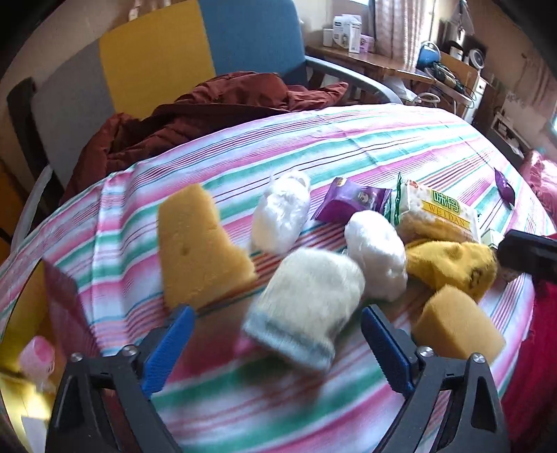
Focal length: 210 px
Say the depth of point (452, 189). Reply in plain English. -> The camera sees point (452, 189) at a depth of 21.4cm.
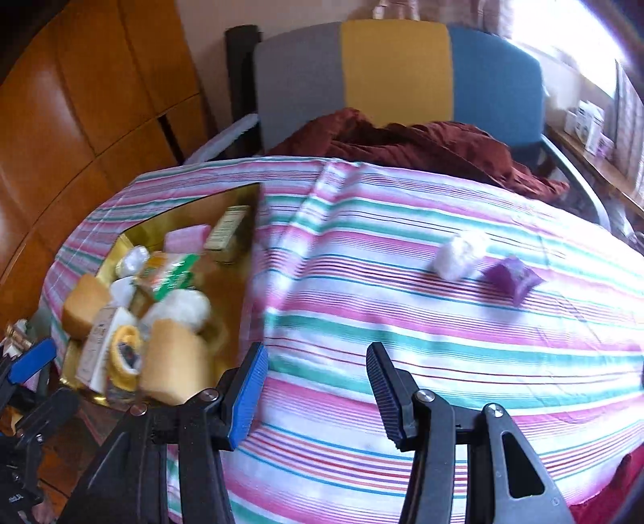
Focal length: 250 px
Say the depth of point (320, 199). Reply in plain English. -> The camera sees point (320, 199) at a depth of 33.9cm.
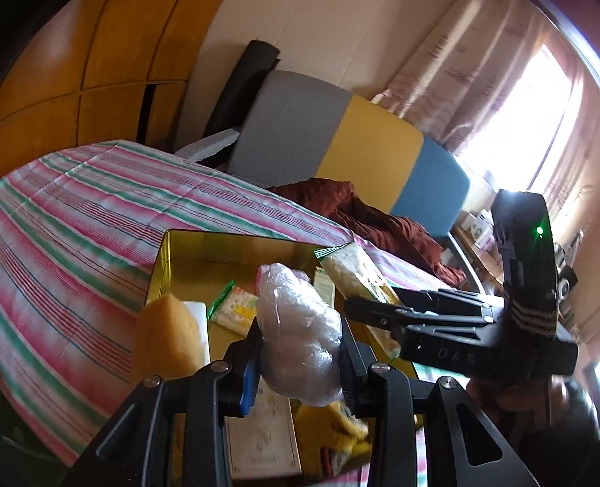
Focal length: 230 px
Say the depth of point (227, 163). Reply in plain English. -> The camera sees point (227, 163) at a depth of 92.4cm.
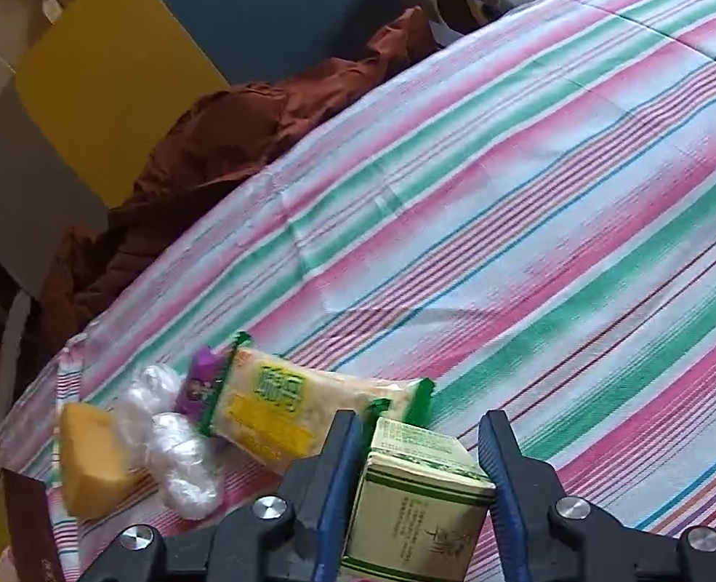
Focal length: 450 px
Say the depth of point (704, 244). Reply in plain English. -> The camera sees point (704, 244) at a depth of 16.3cm.
